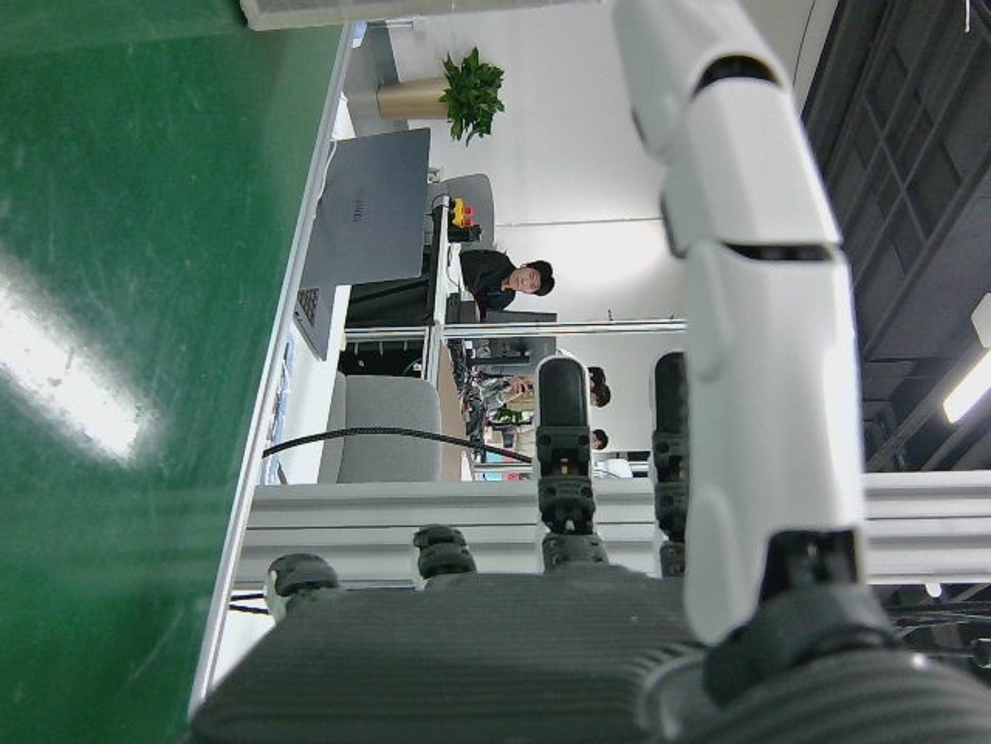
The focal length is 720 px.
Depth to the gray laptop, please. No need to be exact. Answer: 1.12 m, roughly.
